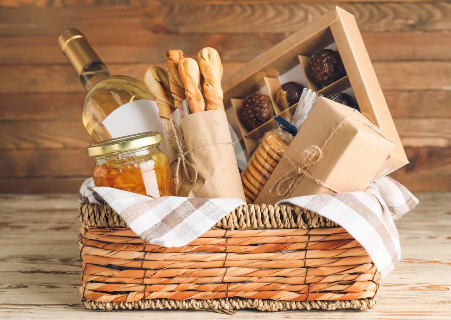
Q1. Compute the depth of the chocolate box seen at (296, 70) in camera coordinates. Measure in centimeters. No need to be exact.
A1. 82 centimeters

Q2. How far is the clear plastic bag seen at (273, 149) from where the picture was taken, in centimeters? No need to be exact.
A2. 69 centimeters

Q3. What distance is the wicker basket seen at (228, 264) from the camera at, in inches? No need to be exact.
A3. 24 inches

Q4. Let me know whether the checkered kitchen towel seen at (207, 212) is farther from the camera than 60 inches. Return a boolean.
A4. False

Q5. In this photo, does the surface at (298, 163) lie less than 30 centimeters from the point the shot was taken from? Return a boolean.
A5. False

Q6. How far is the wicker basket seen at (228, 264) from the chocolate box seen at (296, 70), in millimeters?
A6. 322 millimeters

